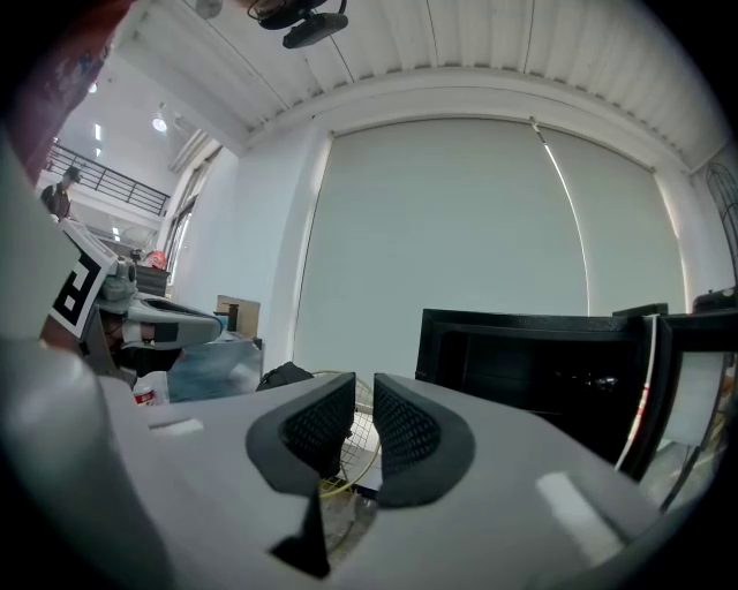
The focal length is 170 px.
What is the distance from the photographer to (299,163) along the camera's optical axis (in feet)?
3.409

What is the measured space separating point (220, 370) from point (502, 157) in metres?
1.998

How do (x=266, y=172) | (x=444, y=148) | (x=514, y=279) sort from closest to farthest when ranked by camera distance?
1. (x=514, y=279)
2. (x=444, y=148)
3. (x=266, y=172)

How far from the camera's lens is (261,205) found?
3.565 feet

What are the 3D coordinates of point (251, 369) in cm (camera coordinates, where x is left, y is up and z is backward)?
(62.7, -42.2, -78.3)

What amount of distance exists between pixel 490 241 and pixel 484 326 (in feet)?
2.616

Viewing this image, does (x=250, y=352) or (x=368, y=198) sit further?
(x=368, y=198)

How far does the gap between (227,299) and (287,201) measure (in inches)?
32.30

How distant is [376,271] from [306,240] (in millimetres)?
567

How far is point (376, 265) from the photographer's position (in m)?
0.973

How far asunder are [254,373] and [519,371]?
1.154 m

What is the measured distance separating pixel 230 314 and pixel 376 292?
895 mm

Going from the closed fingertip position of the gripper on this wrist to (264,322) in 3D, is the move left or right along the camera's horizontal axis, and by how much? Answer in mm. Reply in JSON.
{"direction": "left", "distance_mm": 597}

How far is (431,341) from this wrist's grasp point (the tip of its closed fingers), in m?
0.196

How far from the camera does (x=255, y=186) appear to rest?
1165 mm

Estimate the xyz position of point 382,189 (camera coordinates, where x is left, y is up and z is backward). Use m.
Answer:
(-0.090, 0.659, -1.026)

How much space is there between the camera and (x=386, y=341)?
90.4 centimetres

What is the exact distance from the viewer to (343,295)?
1018 millimetres

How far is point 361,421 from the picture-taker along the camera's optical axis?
83.8cm

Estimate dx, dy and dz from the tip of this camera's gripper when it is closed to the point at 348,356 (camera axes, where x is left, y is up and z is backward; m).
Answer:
(0.106, -0.327, -0.855)

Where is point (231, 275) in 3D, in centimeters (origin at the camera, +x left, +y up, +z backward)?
(101.9, 11.2, -108.7)

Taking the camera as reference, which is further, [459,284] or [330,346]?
[330,346]

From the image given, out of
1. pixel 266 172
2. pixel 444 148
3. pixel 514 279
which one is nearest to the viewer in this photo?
pixel 514 279

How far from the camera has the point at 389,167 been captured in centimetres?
103.1

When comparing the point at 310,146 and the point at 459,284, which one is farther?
the point at 310,146

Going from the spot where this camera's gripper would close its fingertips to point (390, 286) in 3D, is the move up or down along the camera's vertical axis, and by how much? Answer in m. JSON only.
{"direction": "up", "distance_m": 0.079}

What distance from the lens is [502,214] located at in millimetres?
767
